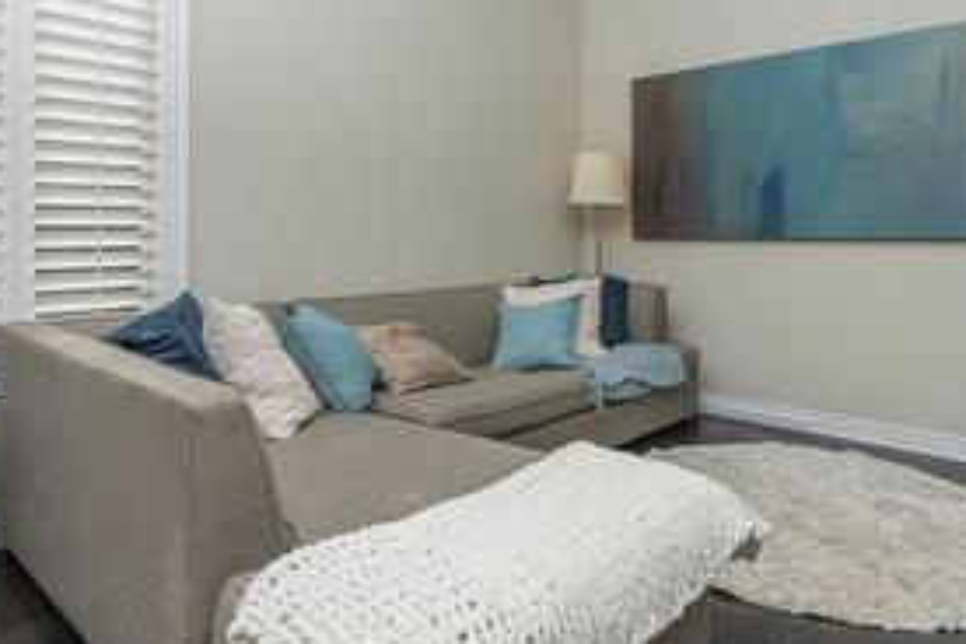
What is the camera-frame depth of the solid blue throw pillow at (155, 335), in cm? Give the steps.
Edge pixels: (104, 335), (219, 376)
Actual span across the line of sight ≈ 37.2 cm
Span in pixels = √((219 - 104)² + (376 - 335)²) = 122 px
Focal length ≈ 750 px
Depth = focal length × actual span / span in pixels = 750 × 37.2 / 122 = 228.7 cm
